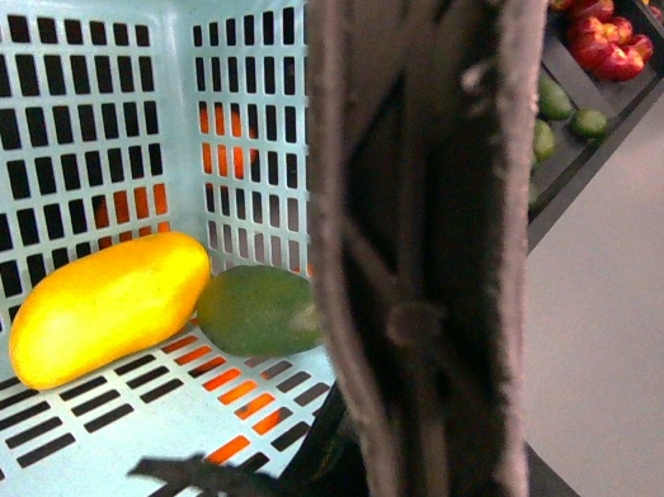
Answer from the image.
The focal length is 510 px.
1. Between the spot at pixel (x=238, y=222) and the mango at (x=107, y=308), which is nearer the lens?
The mango at (x=107, y=308)
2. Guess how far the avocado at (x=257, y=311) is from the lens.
28.3 cm
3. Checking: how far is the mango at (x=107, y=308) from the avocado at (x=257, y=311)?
7.8 cm
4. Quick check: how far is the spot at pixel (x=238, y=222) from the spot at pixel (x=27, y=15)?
15.3 cm
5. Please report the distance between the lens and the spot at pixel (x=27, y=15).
25.7 cm
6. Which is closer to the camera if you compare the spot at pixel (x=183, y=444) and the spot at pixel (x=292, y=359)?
The spot at pixel (x=183, y=444)
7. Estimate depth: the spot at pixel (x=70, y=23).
27.0 cm
